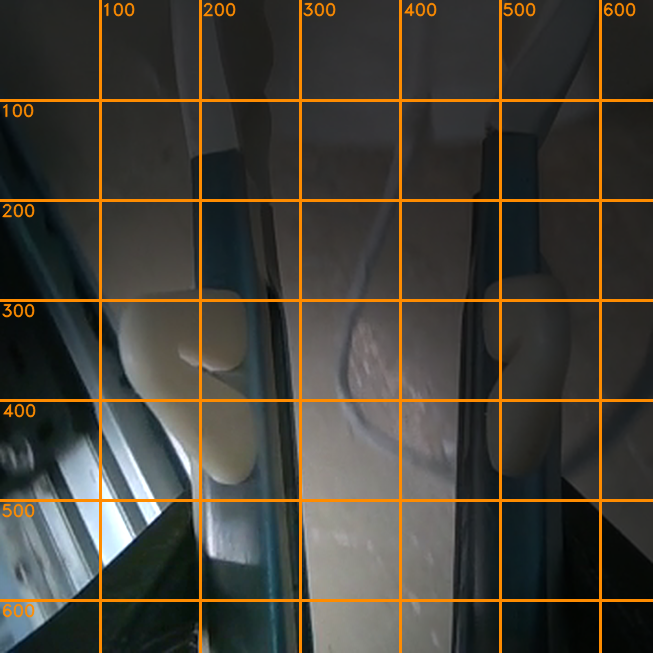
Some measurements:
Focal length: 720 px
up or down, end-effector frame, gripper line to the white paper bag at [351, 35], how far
0.031 metres up
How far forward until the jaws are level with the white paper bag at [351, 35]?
0.173 metres
